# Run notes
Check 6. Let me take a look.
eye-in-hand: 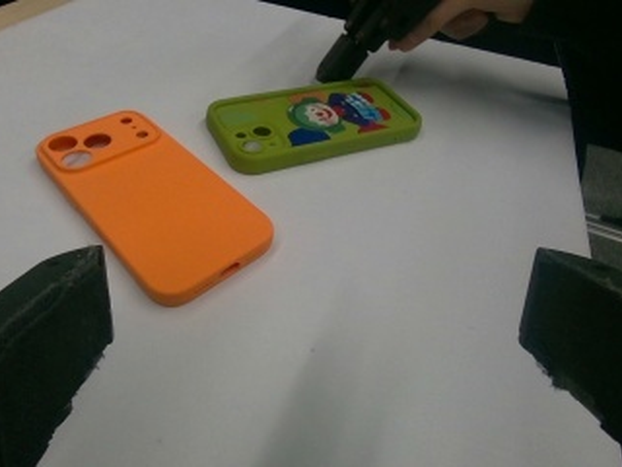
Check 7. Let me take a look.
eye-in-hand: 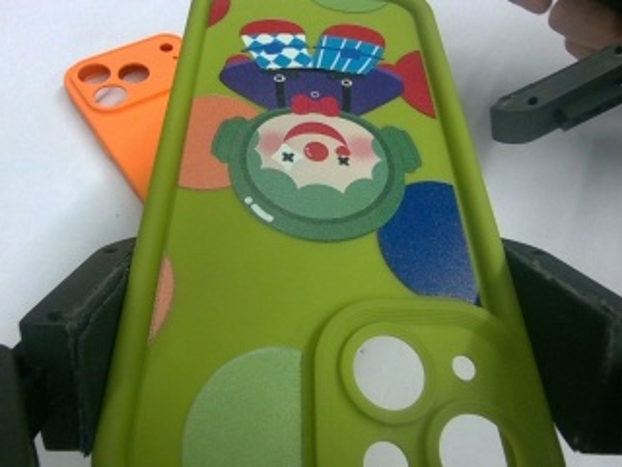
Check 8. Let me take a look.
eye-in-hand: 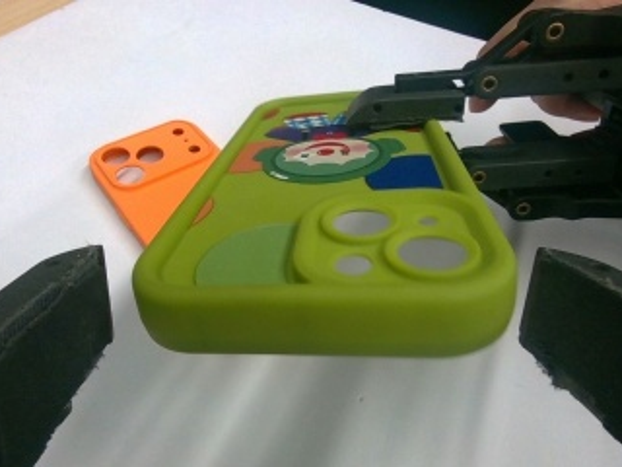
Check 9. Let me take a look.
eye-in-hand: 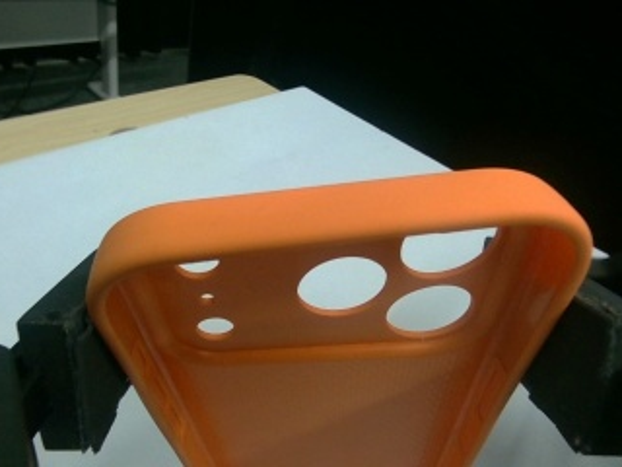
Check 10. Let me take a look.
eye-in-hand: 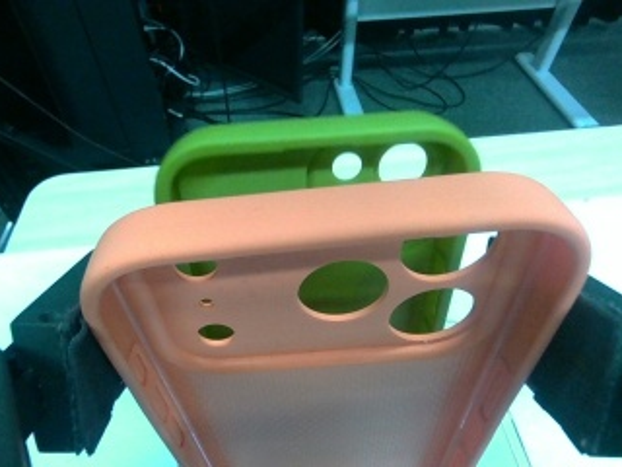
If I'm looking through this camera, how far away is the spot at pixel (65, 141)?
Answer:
1.148m
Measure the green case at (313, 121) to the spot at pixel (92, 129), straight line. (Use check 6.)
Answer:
0.149m
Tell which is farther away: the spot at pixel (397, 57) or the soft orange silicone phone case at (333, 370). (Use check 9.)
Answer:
The spot at pixel (397, 57)
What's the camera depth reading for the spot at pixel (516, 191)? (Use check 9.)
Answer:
0.064m
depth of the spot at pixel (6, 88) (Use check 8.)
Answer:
0.289m
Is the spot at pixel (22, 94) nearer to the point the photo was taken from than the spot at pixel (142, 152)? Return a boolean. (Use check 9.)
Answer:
False
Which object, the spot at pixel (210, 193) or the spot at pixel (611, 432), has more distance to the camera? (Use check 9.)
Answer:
The spot at pixel (210, 193)
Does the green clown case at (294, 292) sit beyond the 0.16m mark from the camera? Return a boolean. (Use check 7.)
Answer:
False
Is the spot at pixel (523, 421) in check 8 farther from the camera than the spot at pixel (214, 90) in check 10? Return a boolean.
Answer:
False
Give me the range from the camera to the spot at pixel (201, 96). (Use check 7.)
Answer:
0.095m
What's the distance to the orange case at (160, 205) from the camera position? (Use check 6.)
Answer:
0.226m
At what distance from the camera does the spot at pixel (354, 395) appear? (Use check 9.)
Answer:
0.090m
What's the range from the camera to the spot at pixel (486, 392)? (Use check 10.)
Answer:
0.093m
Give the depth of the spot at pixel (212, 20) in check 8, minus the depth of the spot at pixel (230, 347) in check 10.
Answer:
0.304m
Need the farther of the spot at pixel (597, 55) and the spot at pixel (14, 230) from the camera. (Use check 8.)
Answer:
The spot at pixel (14, 230)
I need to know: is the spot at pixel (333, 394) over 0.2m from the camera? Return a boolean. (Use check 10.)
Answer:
False
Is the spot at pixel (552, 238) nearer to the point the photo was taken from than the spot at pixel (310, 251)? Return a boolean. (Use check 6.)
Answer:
False
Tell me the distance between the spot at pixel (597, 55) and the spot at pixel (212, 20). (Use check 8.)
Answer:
0.339m
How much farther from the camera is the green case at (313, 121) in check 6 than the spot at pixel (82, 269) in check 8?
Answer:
0.229m
